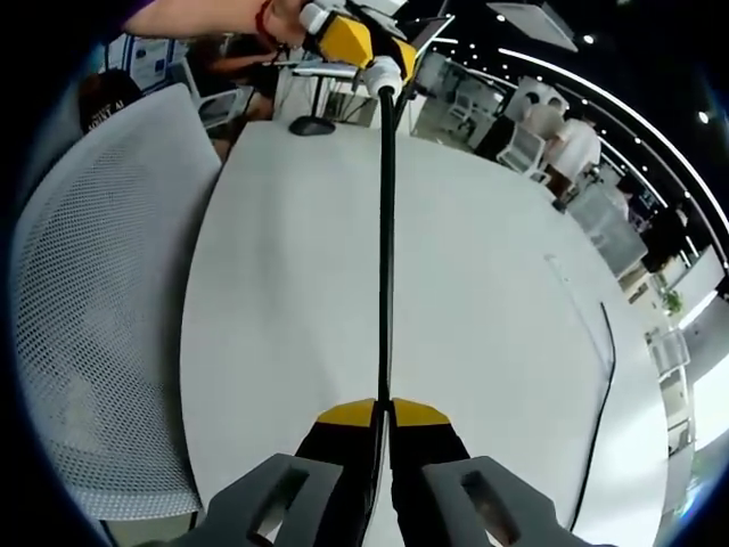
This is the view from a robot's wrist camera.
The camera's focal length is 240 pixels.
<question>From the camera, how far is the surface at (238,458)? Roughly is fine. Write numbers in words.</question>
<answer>eleven centimetres</answer>
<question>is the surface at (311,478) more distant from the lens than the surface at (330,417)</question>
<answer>no</answer>
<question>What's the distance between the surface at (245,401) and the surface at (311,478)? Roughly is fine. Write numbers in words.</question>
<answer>twelve centimetres</answer>
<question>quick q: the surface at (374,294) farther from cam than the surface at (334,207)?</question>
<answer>no</answer>
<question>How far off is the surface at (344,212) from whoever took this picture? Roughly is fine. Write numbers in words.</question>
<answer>twenty-nine centimetres</answer>
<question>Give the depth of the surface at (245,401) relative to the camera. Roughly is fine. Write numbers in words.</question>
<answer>fourteen centimetres</answer>
